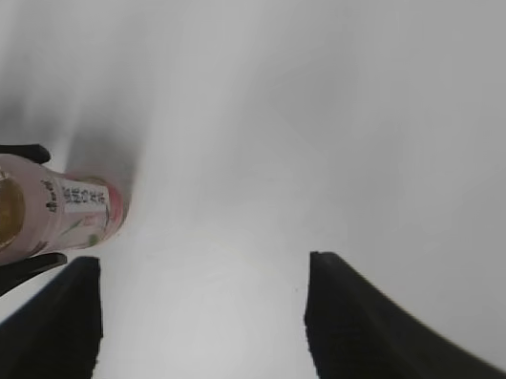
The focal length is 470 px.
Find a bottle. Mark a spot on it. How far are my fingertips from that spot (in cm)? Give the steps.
Where the fingertips would meet: pixel (204, 290), depth ~ 12.1 cm
Bottle: pixel (27, 215), depth ~ 24.4 cm
Forward = object depth - fingertip depth = 24.4 - 12.1 = 12.3 cm
Right of the fingertips ~ -9.3 cm
Down from the fingertips ~ -1.3 cm
Distance = sqrt(forward**2 + right**2 + down**2) = sqrt(12.3**2 + (-9.3)**2 + (-1.3)**2) = 15.5 cm
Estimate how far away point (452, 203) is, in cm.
38.2
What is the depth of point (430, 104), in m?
0.38
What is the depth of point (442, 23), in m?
0.38
